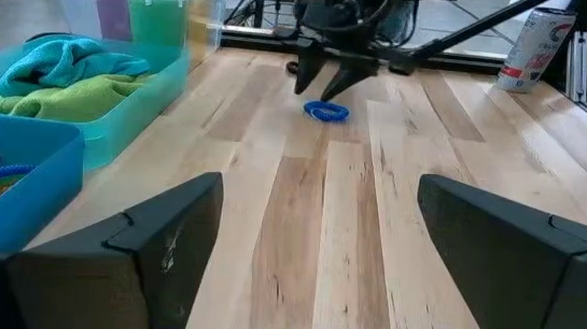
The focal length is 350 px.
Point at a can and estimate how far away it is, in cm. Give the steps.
Location: (536, 41)
Edges: (517, 40), (552, 58)
Size in the image = √((552 - 517)² + (58 - 40)²) = 39 px
True size ≈ 7.6 cm
Distance from the camera = focal length × true size / size in the image = 350 × 7.6 / 39 = 68.2 cm
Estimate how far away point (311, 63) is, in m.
0.521
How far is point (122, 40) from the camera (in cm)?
58.4
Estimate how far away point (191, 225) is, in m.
0.080
